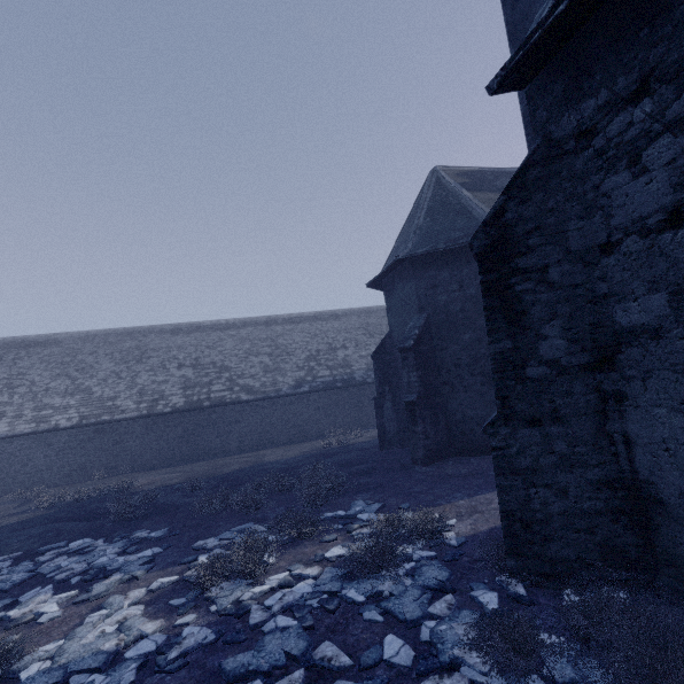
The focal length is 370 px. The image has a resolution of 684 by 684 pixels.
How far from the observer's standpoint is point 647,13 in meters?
3.99

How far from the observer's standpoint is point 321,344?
1051 inches

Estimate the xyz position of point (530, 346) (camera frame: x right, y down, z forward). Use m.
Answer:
(2.68, 0.06, 5.18)

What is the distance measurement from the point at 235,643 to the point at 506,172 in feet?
62.0

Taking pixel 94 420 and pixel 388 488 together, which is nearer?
pixel 388 488

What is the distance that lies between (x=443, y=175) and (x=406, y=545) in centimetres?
1416

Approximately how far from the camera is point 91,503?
1380 cm

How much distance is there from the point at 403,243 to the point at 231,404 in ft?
43.7

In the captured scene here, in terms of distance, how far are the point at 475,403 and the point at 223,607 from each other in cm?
963

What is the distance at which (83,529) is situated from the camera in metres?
10.7

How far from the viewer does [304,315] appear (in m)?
29.8

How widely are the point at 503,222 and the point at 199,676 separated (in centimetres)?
706

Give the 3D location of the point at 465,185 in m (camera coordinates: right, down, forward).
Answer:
(4.97, -6.30, 14.74)

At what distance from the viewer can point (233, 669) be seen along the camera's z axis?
166 inches

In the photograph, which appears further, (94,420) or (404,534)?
(94,420)

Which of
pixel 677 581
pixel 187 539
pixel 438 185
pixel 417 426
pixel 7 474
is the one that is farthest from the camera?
pixel 7 474

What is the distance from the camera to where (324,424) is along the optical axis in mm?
22701

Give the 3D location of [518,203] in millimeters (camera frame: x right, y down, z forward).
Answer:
(2544, -1995, 5279)

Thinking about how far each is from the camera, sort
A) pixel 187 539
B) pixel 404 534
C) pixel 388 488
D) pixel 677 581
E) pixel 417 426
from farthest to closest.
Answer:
pixel 417 426 → pixel 388 488 → pixel 187 539 → pixel 404 534 → pixel 677 581

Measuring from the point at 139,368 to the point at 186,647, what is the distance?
21.2 metres

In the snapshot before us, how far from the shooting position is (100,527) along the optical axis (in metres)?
10.7

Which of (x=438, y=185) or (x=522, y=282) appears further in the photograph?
(x=438, y=185)

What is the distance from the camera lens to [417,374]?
1258 cm
